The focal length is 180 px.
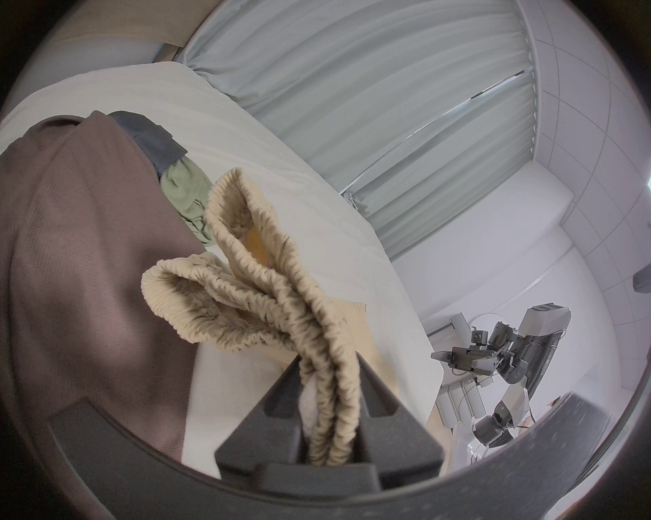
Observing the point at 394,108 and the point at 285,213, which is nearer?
the point at 285,213

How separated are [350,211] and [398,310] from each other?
79.0 centimetres

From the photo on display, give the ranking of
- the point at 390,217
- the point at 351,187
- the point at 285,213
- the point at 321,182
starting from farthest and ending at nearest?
the point at 390,217 > the point at 351,187 > the point at 321,182 > the point at 285,213

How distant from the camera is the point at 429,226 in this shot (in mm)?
1961

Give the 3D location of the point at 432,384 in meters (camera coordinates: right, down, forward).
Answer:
(0.497, 0.575, 0.629)

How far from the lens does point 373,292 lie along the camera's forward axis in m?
0.619

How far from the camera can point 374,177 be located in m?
1.339

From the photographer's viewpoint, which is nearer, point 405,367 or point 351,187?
point 405,367

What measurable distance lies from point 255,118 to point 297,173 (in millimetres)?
480

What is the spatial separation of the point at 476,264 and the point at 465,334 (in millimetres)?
892

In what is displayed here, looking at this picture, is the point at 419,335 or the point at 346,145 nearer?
the point at 419,335

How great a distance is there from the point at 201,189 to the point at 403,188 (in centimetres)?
162.5

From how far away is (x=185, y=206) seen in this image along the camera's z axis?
17.6 cm

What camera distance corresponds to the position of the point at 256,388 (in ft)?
0.526

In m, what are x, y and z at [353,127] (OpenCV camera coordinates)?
(0.184, -0.872, 0.978)

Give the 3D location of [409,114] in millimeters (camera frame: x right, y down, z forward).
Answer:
(581, -1011, 926)

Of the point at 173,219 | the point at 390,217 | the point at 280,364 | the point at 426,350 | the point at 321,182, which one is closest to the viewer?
the point at 173,219

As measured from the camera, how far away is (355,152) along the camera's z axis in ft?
3.718

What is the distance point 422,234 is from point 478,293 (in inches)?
42.36

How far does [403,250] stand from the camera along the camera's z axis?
227.4 cm

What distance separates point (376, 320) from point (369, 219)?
1.398 meters

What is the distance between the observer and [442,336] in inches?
81.35

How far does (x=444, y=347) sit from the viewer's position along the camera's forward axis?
79.84 inches
